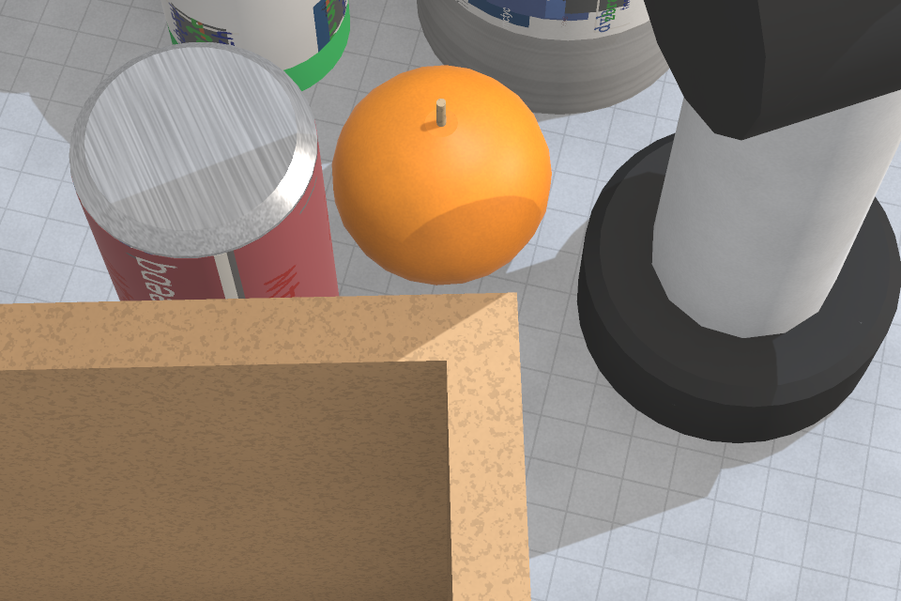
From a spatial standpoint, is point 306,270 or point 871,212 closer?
point 306,270

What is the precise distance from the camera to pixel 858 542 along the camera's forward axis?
46.3 cm

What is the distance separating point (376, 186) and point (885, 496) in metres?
0.16

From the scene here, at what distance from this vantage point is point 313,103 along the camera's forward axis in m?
0.52

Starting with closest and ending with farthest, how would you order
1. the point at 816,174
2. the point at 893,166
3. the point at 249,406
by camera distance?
1. the point at 249,406
2. the point at 816,174
3. the point at 893,166

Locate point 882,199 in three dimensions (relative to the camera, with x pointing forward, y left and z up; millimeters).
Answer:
(508, -128, 30)

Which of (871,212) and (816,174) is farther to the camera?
(871,212)

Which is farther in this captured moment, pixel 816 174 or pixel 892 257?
pixel 892 257

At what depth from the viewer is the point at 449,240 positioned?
45.6 cm

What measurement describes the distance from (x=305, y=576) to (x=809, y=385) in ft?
0.46

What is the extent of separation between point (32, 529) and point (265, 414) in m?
0.09

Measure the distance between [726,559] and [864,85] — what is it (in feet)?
0.58

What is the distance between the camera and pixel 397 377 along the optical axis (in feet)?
1.01

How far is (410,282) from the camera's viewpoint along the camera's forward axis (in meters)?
0.50

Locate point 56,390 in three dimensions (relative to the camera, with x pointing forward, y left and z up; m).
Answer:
(0.309, 0.071, -0.016)

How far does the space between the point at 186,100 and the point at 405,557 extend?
0.12 m

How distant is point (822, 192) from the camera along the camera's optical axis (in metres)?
0.38

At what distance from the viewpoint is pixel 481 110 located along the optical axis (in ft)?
1.50

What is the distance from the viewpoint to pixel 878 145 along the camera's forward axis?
1.210 feet

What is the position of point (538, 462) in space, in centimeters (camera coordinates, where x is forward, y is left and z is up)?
(47.3, -2.4, -4.5)

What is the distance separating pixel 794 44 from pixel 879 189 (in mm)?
216

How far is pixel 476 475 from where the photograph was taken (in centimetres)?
29.2

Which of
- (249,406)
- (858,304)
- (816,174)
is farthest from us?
(858,304)
